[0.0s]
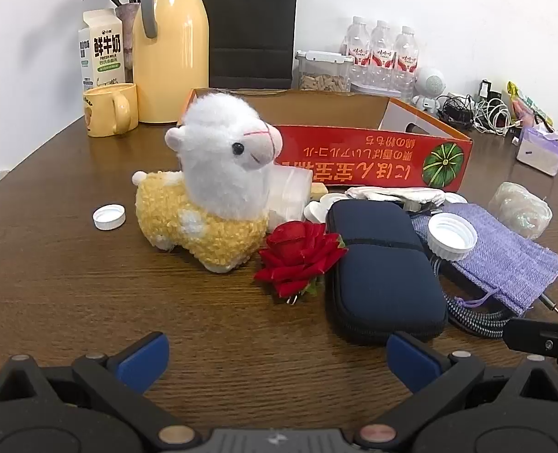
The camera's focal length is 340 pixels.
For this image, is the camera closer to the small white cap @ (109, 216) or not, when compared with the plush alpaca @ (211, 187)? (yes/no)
No.

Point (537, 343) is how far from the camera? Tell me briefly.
Roughly 0.137 meters from the viewpoint.

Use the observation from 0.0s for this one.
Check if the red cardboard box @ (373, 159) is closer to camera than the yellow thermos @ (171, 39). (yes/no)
Yes.

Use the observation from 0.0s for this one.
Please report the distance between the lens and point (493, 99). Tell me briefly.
The camera is 0.763 meters from point (493, 99).

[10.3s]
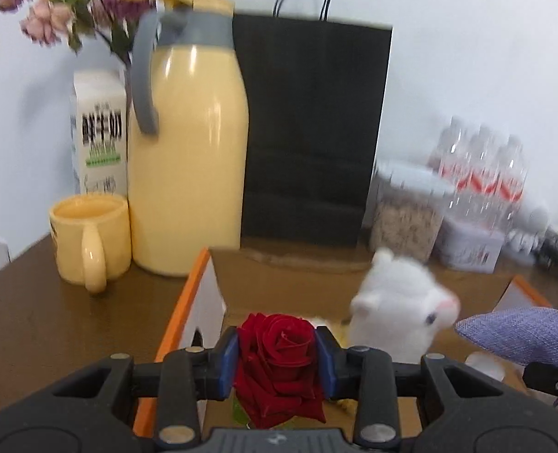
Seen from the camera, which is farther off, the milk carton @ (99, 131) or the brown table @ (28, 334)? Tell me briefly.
It's the milk carton.

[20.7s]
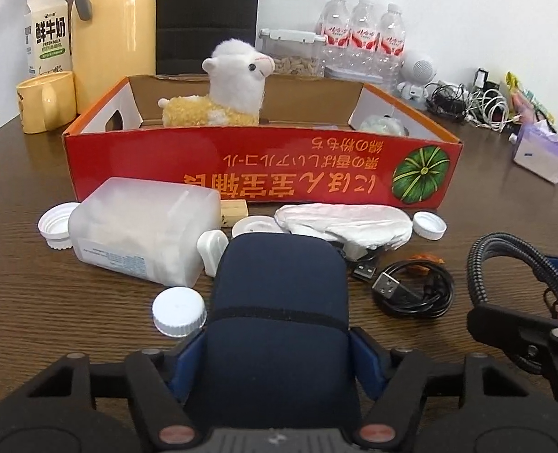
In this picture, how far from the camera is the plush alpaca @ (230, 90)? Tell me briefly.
It's 0.310 meters away.

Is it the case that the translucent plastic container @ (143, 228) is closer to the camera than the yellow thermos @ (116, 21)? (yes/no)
Yes.

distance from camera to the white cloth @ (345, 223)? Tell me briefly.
0.222 meters.

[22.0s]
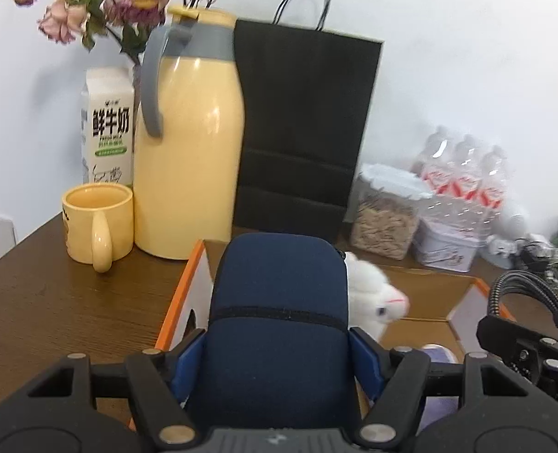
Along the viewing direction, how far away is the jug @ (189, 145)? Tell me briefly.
Roughly 0.373 meters from the viewpoint.

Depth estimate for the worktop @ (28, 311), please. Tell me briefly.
Somewhere near 0.284 meters.

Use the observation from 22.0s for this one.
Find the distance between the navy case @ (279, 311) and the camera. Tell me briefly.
0.140 meters, roughly.

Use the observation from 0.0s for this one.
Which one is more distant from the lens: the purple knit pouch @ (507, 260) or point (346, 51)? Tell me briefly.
The more distant is point (346, 51).

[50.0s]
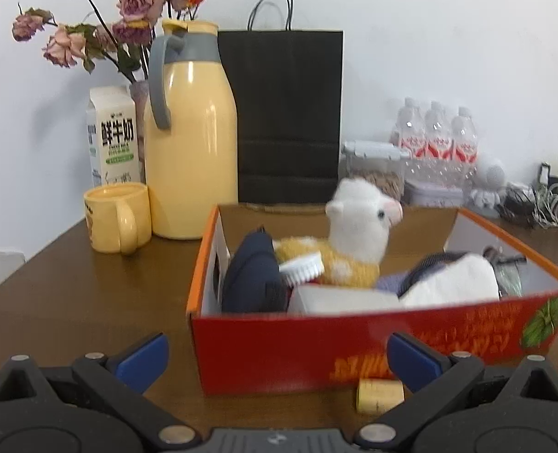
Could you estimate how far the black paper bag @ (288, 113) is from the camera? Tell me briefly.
Looks like 0.562 meters.

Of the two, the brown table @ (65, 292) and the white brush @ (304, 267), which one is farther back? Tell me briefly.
Farther: the brown table

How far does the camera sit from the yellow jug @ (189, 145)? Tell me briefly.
Approximately 0.436 meters.

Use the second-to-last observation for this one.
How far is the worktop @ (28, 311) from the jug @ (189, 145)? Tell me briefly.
Close to 0.257 meters.

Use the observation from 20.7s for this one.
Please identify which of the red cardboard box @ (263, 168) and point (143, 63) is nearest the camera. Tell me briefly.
That's the red cardboard box @ (263, 168).

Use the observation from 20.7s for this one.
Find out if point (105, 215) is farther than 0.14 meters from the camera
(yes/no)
Yes.

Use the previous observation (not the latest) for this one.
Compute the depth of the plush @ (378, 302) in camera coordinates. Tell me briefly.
That's 0.230 meters.

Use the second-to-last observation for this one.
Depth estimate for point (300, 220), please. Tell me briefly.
It's about 0.544 meters away.

